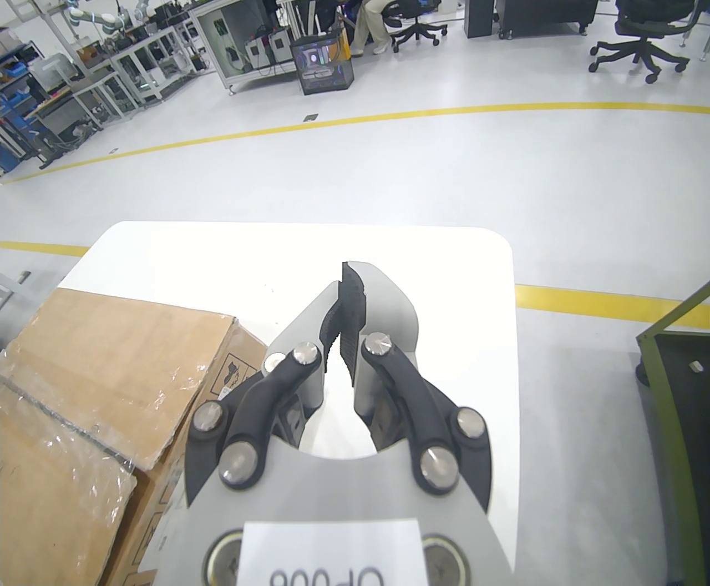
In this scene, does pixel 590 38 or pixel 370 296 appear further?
pixel 590 38

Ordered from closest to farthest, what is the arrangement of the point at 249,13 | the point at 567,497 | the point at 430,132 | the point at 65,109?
1. the point at 567,497
2. the point at 430,132
3. the point at 249,13
4. the point at 65,109

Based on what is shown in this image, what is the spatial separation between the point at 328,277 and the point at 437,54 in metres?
3.163

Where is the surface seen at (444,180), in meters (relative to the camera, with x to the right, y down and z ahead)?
(0.522, -0.538, 1.391)

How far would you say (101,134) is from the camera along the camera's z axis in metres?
3.767

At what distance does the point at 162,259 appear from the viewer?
0.576 metres

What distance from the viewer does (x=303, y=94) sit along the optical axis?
2607mm

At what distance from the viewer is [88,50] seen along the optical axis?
3.480 m

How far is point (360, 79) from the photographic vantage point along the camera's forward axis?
2.515 meters

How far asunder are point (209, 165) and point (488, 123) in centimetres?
211.2

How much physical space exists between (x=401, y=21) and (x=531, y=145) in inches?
97.06

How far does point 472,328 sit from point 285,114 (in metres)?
2.725

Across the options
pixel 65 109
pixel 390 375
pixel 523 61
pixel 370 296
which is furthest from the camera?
pixel 65 109

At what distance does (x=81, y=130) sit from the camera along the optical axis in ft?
12.486

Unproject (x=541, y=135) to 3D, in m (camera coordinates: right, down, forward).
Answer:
(1.112, -0.834, 1.423)

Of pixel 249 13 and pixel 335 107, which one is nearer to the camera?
pixel 335 107

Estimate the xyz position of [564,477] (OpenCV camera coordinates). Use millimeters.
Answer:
(565, 501, 623)

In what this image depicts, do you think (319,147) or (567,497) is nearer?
(567,497)

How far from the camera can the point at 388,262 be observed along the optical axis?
0.424m

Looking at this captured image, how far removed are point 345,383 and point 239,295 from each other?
250 mm

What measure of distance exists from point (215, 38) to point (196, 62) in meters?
1.997

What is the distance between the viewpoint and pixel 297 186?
169.4 centimetres

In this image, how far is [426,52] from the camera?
101.49 inches
